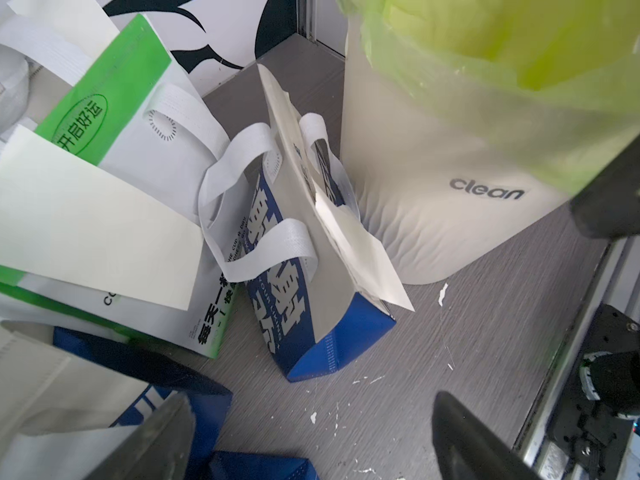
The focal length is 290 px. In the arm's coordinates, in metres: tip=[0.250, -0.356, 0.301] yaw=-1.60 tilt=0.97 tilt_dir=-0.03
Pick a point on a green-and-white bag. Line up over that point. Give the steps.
Green-and-white bag: at (118, 79)
Where the gripper would land: (303, 413)
Gap right in the image ≈ -0.129 m
Gap up in the image ≈ 0.187 m
Image right, in the arm's axes = (cos(yaw), sin(yaw)) = (cos(-1.60), sin(-1.60)) = (-0.029, -1.000)
Image up, in the arm's axes = (-sin(yaw), cos(yaw)) = (1.000, -0.029)
Move = gap right × image right + gap up × image up = -0.129 × (-0.029, -1.000) + 0.187 × (1.000, -0.029) = (0.191, 0.124) m
Target = tip + move = (0.250, -0.356) + (0.191, 0.124) = (0.441, -0.232) m
Distance to move = √(0.191² + 0.124²) = 0.228 m
Lined up already (within 0.02 m)? 0.228 ≥ 0.02, so no
